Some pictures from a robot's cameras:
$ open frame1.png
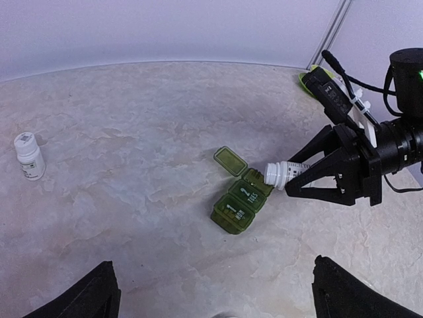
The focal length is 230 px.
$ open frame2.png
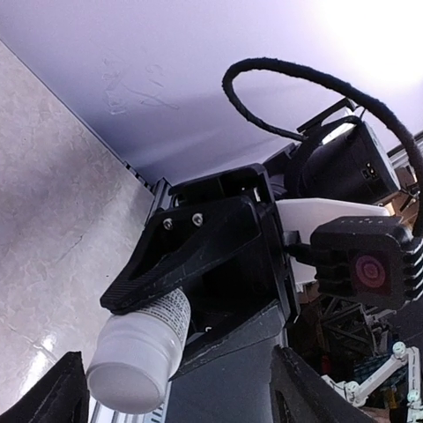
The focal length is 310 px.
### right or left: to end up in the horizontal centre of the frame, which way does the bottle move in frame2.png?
right

